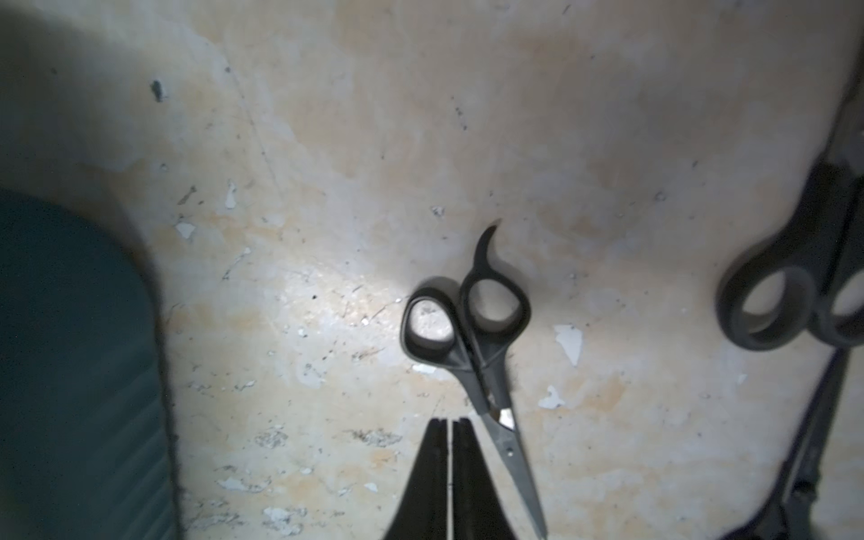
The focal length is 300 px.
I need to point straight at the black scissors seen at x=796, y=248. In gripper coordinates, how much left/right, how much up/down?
5.0 inches right, then 1.8 inches up

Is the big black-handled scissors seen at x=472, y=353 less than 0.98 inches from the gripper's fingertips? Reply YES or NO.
NO

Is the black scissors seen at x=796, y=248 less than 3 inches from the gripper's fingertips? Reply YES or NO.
NO

